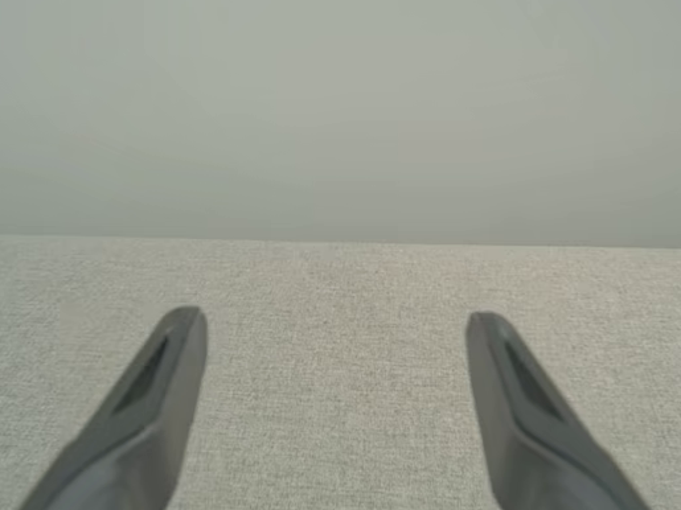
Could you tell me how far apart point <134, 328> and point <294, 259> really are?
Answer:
126mm
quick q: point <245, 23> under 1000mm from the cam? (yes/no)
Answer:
yes
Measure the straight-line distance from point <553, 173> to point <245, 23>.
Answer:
324mm
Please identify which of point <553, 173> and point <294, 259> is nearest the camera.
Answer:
point <294, 259>
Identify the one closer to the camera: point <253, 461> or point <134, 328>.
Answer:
point <253, 461>
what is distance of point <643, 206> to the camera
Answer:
633mm
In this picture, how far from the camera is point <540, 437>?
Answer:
81mm
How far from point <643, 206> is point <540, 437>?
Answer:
616mm
